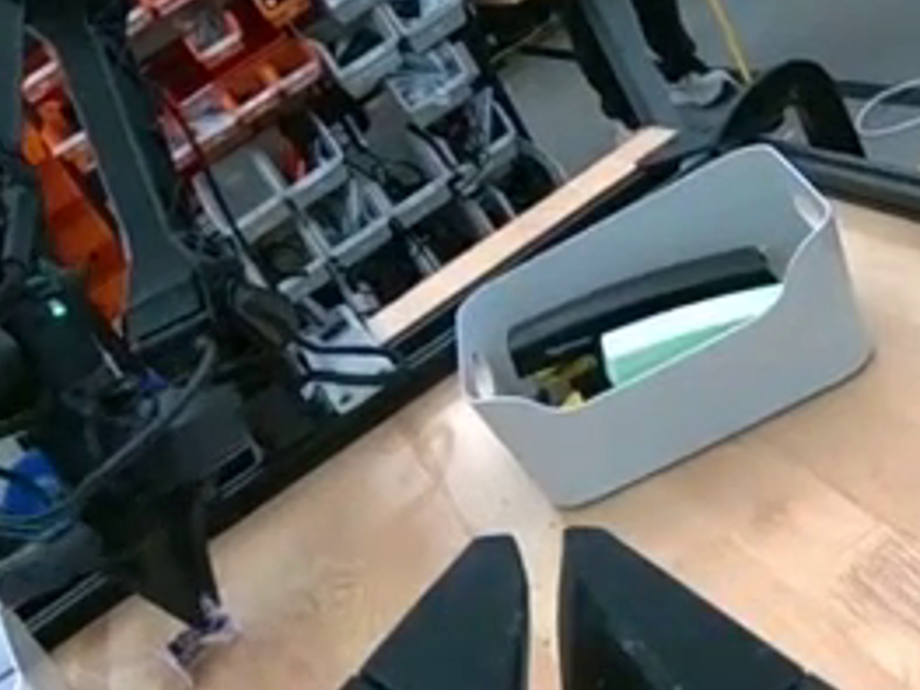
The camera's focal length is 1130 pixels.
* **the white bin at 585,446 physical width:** 18.4 cm.
